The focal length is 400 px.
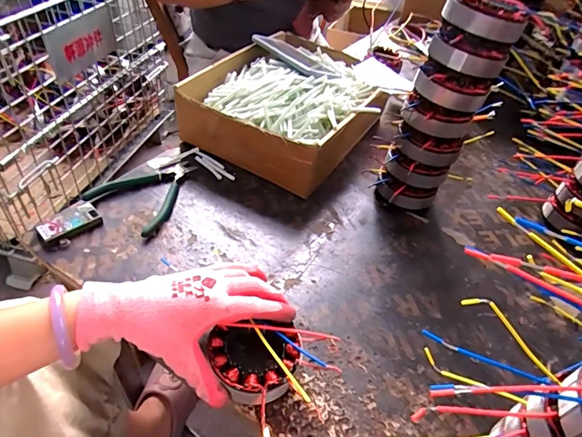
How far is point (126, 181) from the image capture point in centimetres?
54.8

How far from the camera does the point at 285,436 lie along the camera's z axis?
352mm

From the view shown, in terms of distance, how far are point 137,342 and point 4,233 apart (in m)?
0.848

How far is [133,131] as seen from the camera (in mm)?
1340

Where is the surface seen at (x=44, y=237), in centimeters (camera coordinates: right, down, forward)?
(-28.6, 2.2, 46.9)

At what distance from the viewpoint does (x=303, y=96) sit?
0.596 m

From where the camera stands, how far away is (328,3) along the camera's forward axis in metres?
0.847

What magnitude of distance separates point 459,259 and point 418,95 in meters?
0.218

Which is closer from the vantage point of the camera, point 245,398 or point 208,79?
point 245,398

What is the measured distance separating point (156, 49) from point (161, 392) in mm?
1105

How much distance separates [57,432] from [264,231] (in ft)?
0.973

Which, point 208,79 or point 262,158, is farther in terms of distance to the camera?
point 208,79

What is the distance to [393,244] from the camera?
0.536 metres

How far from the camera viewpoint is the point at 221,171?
1.951ft

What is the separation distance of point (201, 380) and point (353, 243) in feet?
0.872

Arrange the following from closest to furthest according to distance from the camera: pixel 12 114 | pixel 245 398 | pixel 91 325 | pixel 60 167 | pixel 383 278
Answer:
pixel 91 325 → pixel 245 398 → pixel 383 278 → pixel 60 167 → pixel 12 114

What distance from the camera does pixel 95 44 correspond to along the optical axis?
1.034 m

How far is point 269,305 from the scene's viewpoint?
36.9cm

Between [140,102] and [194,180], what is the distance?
3.021ft

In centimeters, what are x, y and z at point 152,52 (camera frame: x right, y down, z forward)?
(-46.0, -55.1, 134.0)

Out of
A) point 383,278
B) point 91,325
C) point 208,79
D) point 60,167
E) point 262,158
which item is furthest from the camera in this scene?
point 60,167

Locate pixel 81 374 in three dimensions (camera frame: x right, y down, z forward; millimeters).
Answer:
(-240, 178, 461)

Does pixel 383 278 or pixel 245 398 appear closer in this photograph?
pixel 245 398
